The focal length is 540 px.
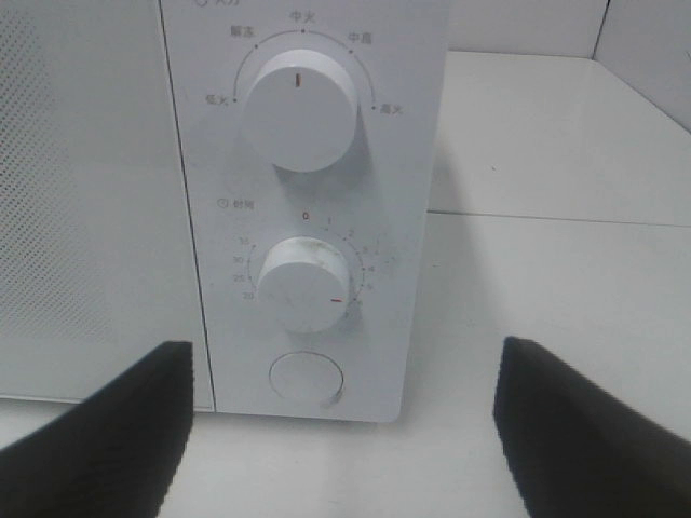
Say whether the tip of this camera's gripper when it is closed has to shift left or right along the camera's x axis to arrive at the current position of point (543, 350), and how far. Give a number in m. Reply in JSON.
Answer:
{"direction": "right", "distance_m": 0.039}

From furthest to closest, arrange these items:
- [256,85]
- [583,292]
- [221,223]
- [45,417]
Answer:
[583,292] → [45,417] → [221,223] → [256,85]

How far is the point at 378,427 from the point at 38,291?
172 millimetres

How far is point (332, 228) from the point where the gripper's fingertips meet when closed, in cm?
9.5

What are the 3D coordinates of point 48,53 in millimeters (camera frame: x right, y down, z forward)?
(-97, -60, 178)

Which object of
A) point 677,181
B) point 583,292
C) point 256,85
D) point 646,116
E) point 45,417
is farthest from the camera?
point 646,116

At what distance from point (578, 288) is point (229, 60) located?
318 mm

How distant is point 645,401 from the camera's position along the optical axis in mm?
302

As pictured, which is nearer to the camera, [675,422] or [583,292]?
[675,422]

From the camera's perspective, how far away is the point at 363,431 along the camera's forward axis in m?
0.278

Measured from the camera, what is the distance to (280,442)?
0.269 metres

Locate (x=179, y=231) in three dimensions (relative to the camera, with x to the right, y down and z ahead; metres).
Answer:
(-0.066, -0.002, 0.214)

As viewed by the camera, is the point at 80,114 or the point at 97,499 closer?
the point at 97,499

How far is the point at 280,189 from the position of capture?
0.662 ft

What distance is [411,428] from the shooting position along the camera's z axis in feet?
0.921

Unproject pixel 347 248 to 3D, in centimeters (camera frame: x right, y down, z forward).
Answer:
(0.1, 0.5, 21.4)

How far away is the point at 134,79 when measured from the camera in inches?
7.12

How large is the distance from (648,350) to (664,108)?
50.0cm

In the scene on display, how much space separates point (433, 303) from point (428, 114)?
0.683 ft

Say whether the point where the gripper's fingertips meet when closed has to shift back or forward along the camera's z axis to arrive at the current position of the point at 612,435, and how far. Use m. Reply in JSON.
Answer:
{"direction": "back", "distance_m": 0.042}

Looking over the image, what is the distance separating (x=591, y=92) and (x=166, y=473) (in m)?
0.869

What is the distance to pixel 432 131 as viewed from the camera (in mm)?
190

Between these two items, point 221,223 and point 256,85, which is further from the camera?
point 221,223

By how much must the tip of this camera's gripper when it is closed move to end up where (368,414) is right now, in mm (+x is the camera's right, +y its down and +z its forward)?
(11, 54, 140)

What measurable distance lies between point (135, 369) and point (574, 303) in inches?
13.55

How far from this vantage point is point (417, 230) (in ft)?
0.694

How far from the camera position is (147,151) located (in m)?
0.195
